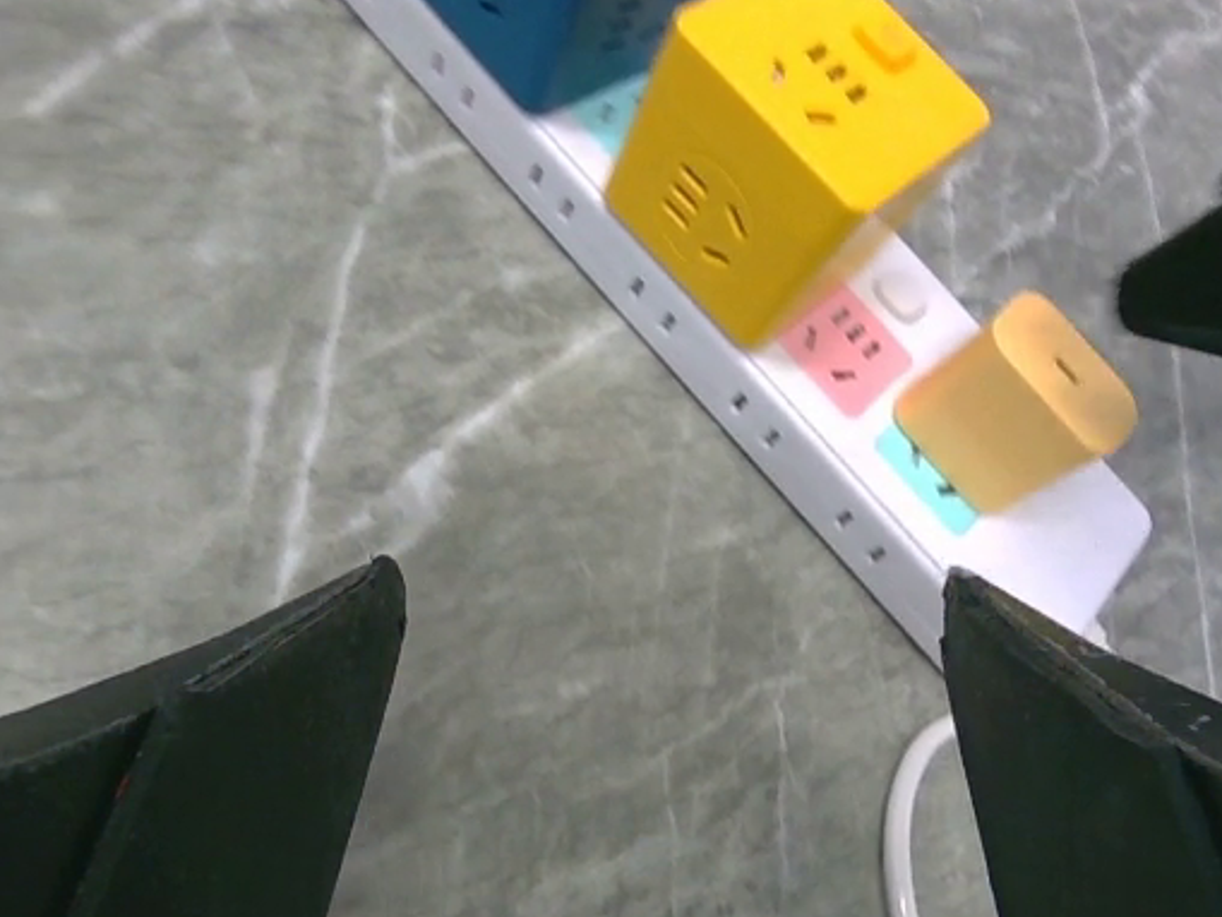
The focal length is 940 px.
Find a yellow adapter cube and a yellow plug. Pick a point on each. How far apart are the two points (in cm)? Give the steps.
Yellow adapter cube: at (798, 118), depth ≈ 19.5 cm
Yellow plug: at (1023, 406), depth ≈ 22.3 cm
Difference in the image plane ≈ 8.1 cm
Depth difference = 22.3 - 19.5 = 2.8 cm
Straight-line distance = sqrt(difference in the image plane^2 + depth difference^2) = sqrt(8.1^2 + 2.8^2) = 8.6 cm
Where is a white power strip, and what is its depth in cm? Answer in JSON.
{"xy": [824, 438], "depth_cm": 24.1}
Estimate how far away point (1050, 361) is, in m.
0.224
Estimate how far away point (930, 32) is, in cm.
38.6
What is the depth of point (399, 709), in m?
0.206
